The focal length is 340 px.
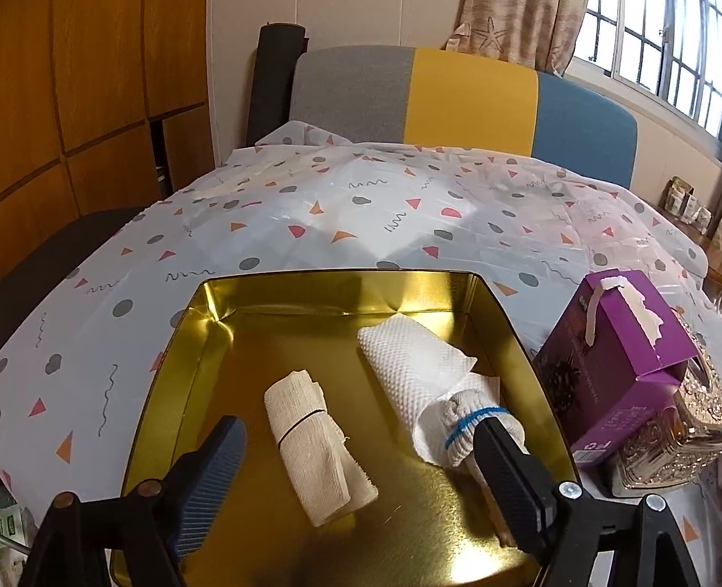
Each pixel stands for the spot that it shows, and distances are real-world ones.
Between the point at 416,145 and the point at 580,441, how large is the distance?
900 millimetres

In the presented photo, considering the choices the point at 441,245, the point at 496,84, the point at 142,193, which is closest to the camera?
the point at 441,245

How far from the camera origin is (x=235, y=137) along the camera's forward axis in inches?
51.61

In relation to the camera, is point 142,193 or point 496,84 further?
point 142,193

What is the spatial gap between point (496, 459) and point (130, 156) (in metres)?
1.263

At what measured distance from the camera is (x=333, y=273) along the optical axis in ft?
1.045

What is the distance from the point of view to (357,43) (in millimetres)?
982

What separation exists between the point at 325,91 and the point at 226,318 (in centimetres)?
89.5

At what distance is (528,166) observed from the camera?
79.9 centimetres

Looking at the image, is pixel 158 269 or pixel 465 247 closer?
pixel 158 269

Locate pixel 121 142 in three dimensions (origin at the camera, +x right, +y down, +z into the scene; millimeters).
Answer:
(-785, -529, 814)

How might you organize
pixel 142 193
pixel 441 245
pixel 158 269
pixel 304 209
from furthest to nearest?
pixel 142 193
pixel 304 209
pixel 441 245
pixel 158 269

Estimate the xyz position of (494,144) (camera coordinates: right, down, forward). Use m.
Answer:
(0.391, -0.448, 0.864)

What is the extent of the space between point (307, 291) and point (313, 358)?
0.070 m

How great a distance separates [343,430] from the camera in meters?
0.239

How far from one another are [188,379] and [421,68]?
100.3 cm

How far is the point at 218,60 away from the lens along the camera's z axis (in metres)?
1.095

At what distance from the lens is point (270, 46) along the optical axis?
3.044 feet

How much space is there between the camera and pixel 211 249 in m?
0.436

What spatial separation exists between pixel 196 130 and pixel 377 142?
0.838 meters

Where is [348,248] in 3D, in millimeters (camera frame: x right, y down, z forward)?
(-16, -57, 425)

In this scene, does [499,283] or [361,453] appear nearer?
[361,453]

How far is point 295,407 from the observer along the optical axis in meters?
0.207
